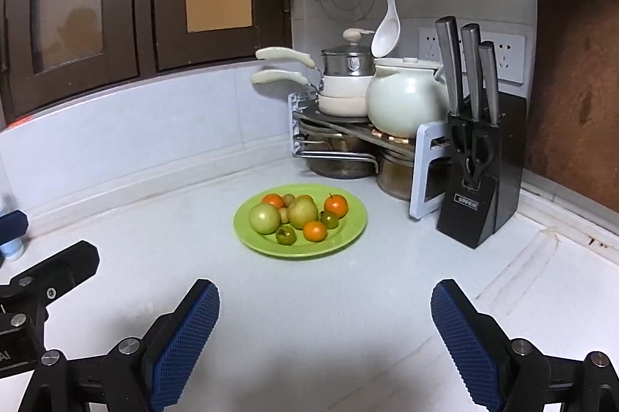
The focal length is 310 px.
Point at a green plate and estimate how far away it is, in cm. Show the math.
Pixel: (350, 229)
Edges: (233, 221), (366, 221)
Size in pixels = 366 − 233 = 133 px
Real size ≈ 22.0 cm
Distance from the camera = focal length × real size ÷ size in pixels = 310 × 22.0 ÷ 133 = 51.3 cm
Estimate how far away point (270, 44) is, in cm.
73.3
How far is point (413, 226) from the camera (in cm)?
51.0
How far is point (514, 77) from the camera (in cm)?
46.5
